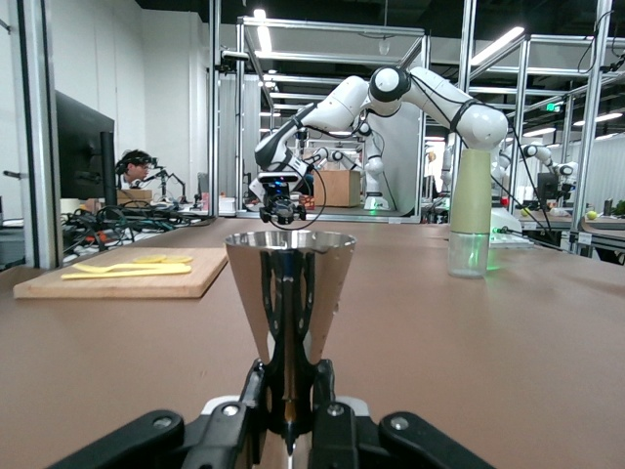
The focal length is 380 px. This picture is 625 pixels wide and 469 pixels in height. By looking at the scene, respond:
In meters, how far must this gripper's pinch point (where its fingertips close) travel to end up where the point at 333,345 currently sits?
0.219

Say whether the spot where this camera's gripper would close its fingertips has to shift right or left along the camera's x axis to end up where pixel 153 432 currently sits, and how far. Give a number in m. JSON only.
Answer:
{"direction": "left", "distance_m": 0.035}

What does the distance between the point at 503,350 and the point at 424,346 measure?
0.079 meters

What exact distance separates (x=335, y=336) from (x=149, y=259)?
0.405 meters

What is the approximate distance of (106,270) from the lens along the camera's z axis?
1.866 ft

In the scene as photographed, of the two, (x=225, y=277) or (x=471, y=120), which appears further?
(x=471, y=120)

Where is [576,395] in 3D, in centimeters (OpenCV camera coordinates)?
(20.3, 12.2, 29.2)

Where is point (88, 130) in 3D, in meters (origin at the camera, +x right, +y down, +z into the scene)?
(-0.775, -0.370, 1.281)

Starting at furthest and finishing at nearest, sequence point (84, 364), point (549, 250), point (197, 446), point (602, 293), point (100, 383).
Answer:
1. point (549, 250)
2. point (602, 293)
3. point (84, 364)
4. point (100, 383)
5. point (197, 446)

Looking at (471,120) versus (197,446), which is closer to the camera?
(197,446)

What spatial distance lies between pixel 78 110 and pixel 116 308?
1.034m

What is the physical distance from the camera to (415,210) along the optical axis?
8.081ft

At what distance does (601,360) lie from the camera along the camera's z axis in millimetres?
358

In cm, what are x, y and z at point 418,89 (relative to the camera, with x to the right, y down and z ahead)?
(30.8, -44.7, 112.7)

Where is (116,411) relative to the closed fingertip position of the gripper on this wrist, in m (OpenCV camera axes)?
(-0.124, 0.055, 0.090)

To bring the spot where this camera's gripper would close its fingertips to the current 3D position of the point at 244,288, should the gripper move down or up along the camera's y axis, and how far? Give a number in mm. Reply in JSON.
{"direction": "up", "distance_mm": 46}

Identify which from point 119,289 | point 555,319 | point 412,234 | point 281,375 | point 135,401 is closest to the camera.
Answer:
point 281,375

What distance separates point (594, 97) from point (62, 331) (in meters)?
2.151

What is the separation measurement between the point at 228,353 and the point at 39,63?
1.839ft

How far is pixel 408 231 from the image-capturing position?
1529mm

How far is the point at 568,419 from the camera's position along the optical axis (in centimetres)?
26.0

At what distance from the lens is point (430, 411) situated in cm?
26.5

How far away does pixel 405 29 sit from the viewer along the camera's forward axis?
239.4 centimetres

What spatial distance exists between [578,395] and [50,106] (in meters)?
0.782

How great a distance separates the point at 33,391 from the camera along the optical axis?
27.6cm

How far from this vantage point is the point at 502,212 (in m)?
1.134
